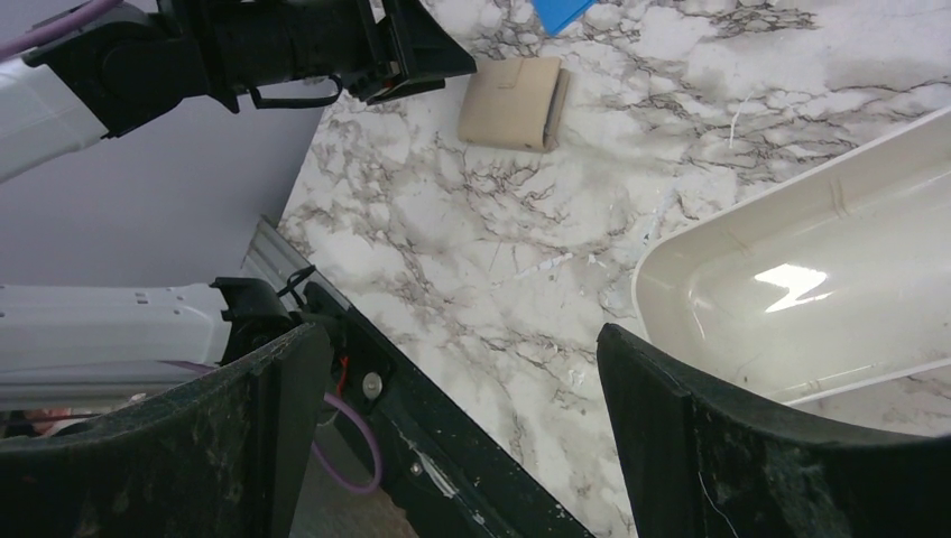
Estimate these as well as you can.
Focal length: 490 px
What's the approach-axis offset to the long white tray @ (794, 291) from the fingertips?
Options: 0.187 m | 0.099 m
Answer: 0.099 m
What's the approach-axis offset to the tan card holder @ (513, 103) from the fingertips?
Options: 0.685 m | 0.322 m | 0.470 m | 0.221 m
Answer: 0.322 m
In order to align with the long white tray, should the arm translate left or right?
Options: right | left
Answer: right
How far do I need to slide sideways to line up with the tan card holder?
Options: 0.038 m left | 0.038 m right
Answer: 0.038 m right
